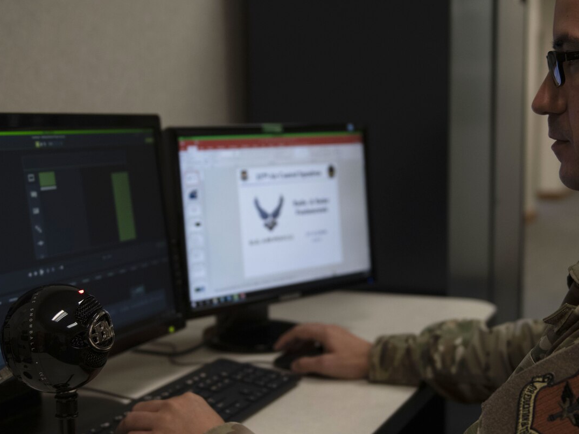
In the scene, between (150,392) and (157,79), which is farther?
(157,79)

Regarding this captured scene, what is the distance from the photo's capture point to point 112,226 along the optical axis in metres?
1.19

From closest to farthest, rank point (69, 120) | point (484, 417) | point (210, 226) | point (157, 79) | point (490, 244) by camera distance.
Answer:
point (484, 417) → point (69, 120) → point (210, 226) → point (157, 79) → point (490, 244)

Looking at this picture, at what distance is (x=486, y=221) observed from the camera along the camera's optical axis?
235 cm

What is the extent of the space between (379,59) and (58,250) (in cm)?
113

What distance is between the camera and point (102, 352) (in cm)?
81

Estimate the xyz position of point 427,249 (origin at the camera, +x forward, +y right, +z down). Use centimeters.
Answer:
(196, 36, 8)

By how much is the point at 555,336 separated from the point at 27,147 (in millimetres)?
731

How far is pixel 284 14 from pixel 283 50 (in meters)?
0.09

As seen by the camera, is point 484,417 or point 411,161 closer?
point 484,417

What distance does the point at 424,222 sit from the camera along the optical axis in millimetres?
1953

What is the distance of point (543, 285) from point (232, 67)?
3381 millimetres

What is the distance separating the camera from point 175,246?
134 centimetres

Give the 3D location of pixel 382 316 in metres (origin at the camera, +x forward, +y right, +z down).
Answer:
(1.70, 0.21, 0.23)

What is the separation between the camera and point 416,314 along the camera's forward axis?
172cm

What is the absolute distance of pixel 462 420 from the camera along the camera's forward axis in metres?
2.12

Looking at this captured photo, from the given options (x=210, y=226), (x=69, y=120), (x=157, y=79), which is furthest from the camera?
(x=157, y=79)

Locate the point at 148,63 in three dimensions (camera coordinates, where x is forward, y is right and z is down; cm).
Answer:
(179, -33, -36)

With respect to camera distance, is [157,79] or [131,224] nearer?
[131,224]

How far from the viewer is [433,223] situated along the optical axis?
76.5 inches

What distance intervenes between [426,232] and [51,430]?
1.16 meters

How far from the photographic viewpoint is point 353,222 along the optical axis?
1661mm

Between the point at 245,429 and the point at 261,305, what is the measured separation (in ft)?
1.93
